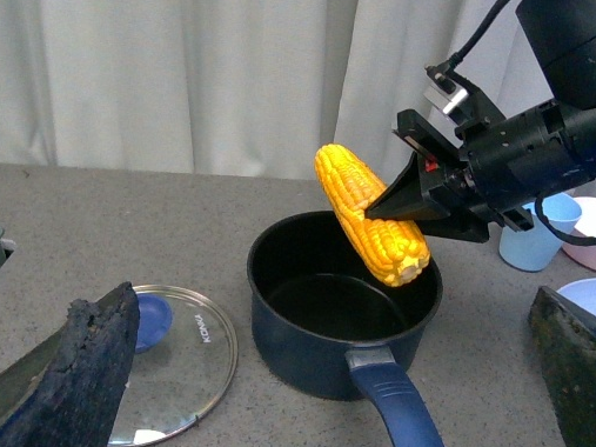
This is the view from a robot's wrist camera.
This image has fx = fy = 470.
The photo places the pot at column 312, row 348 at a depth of 14.0 inches.
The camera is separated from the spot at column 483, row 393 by 16.5 inches.
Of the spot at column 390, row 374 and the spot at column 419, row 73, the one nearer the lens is the spot at column 390, row 374.
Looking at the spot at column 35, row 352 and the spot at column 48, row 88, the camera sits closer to the spot at column 35, row 352.
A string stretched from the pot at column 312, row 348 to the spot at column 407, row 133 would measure 6.7 inches.
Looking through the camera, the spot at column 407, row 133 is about 12.1 inches away.
